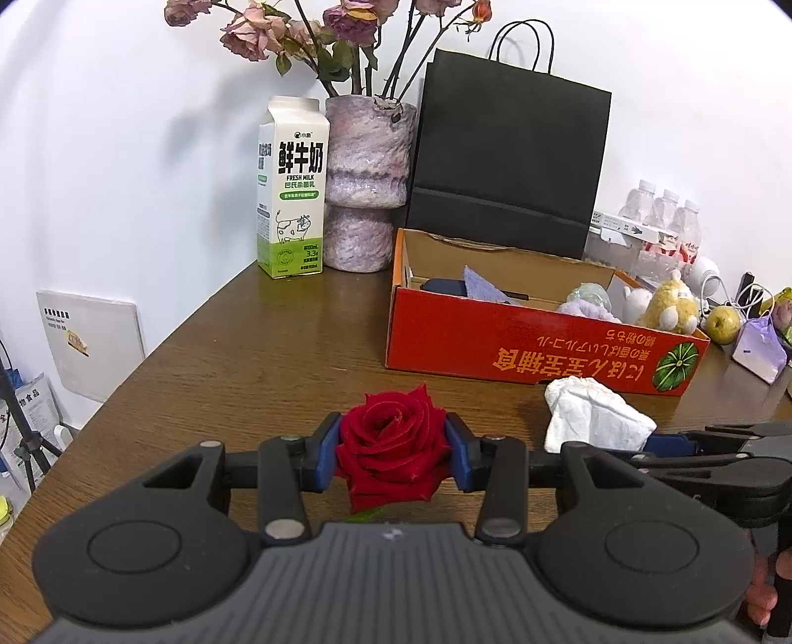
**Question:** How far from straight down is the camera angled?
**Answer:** 64°

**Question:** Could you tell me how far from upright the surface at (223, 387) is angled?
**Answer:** 90°

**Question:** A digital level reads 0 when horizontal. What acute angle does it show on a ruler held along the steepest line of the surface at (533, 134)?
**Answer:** 87°

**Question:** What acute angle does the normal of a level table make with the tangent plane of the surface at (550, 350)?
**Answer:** 3°

